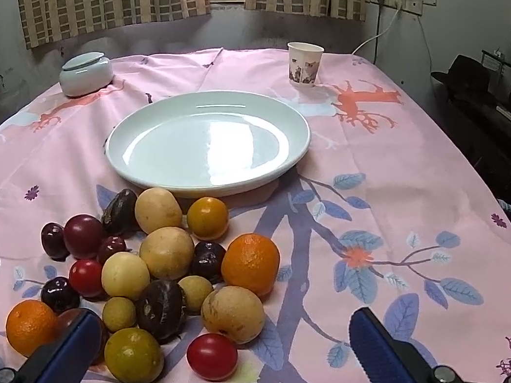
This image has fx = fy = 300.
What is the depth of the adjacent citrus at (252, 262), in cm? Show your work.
Physical size ~ 3.9 cm
Edges: (226, 252), (277, 272)
Apparent size = sqrt((277 - 226)**2 + (272 - 252)**2) = 55 px
Depth = focal length * physical size / apparent size = 300 * 3.9 / 55 = 21.3 cm
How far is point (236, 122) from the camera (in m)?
0.42
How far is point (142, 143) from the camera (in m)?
0.39
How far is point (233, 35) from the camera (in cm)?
109.2
